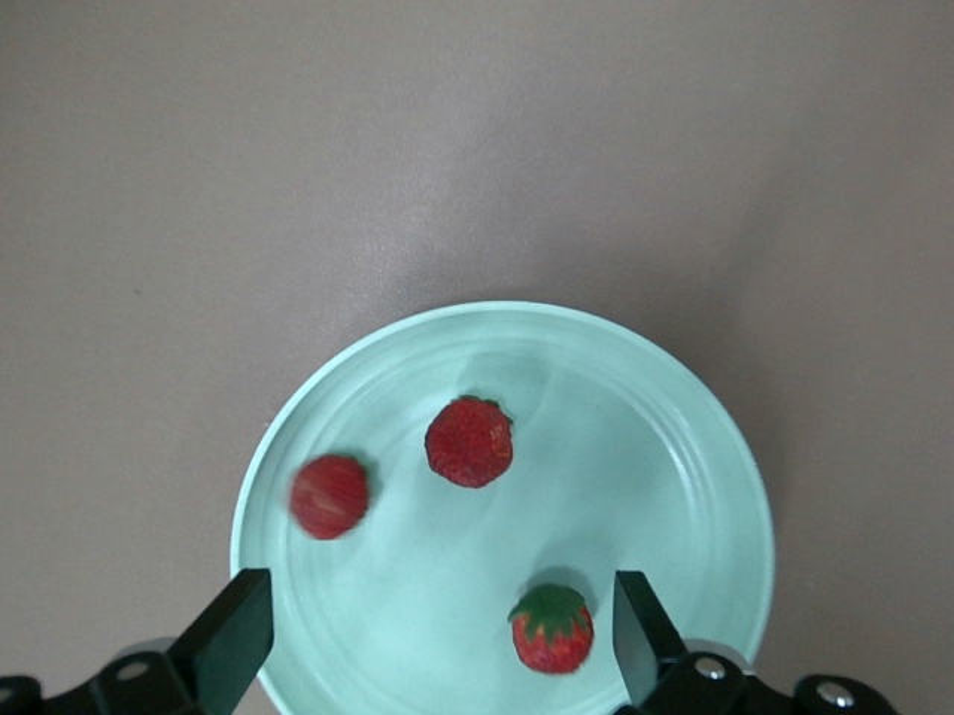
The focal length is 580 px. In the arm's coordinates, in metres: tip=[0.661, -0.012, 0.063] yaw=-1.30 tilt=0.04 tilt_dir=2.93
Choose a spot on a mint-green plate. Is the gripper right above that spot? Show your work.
Mint-green plate: at (634, 472)
Going straight down, the gripper lands at: (458, 500)
Offset right in the image ~ 0.069 m
Offset up in the image ~ 0.010 m
Image right, in the arm's axes = (cos(yaw), sin(yaw)) = (cos(-1.30), sin(-1.30)) = (0.267, -0.964)
Image up, in the arm's axes = (-sin(yaw), cos(yaw)) = (0.964, 0.267)
Move = offset right * image right + offset up * image up = 0.069 * (0.267, -0.964) + 0.010 * (0.964, 0.267) = (0.028, -0.064) m
New position = tip + move = (0.661, -0.012) + (0.028, -0.064) = (0.689, -0.076) m
Distance to move = sqrt(0.028**2 + (-0.064)**2) = 0.070 m
Lined up (within 0.02 m)? 0.070 >= 0.02, so no
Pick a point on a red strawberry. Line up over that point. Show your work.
Red strawberry: at (468, 446)
Going straight down, the gripper lands at: (458, 500)
Offset right in the image ~ 0.006 m
Offset up in the image ~ 0.028 m
Image right, in the arm's axes = (cos(yaw), sin(yaw)) = (cos(-1.30), sin(-1.30)) = (0.267, -0.964)
Image up, in the arm's axes = (-sin(yaw), cos(yaw)) = (0.964, 0.267)
Move = offset right * image right + offset up * image up = 0.006 * (0.267, -0.964) + 0.028 * (0.964, 0.267) = (0.029, 0.002) m
New position = tip + move = (0.661, -0.012) + (0.029, 0.002) = (0.690, -0.010) m
Distance to move = sqrt(0.029**2 + 0.002**2) = 0.029 m
Already lined up (within 0.02 m)? 0.029 >= 0.02, so no
